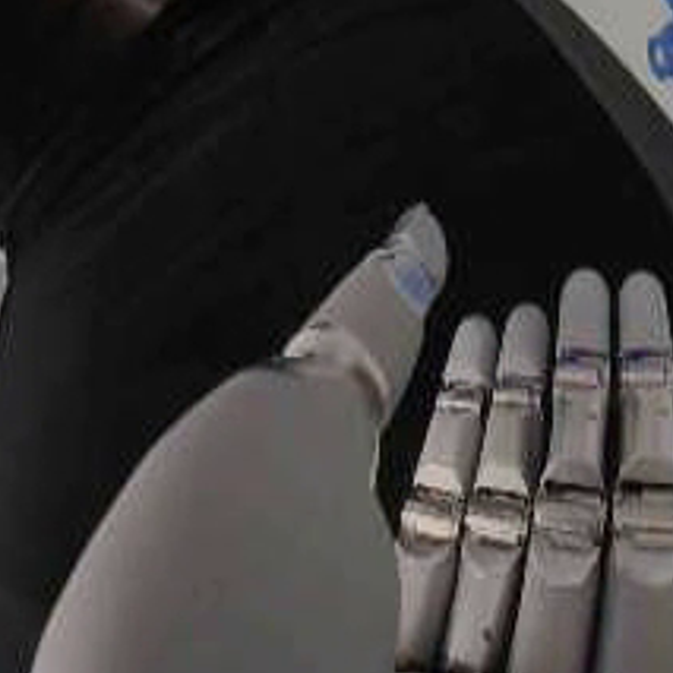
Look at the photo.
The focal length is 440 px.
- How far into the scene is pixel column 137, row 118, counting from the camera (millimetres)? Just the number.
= 1488
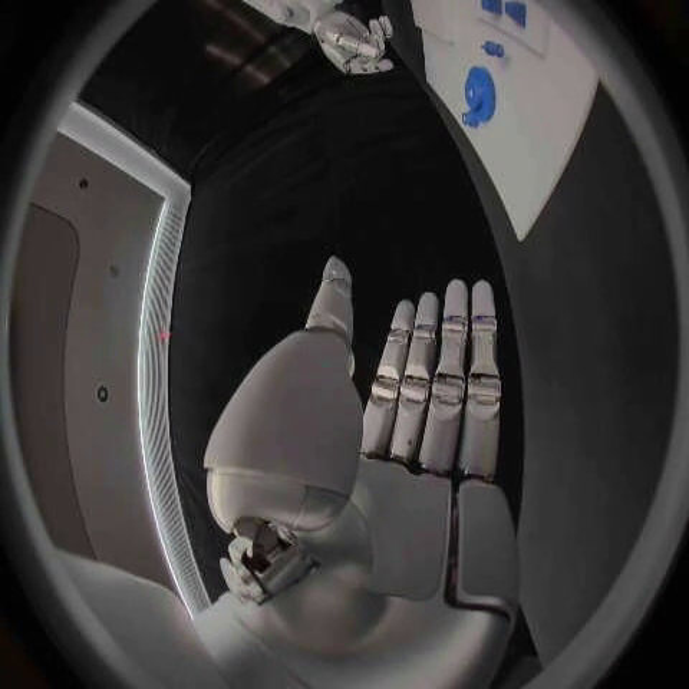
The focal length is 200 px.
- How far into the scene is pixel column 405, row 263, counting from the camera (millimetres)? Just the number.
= 648
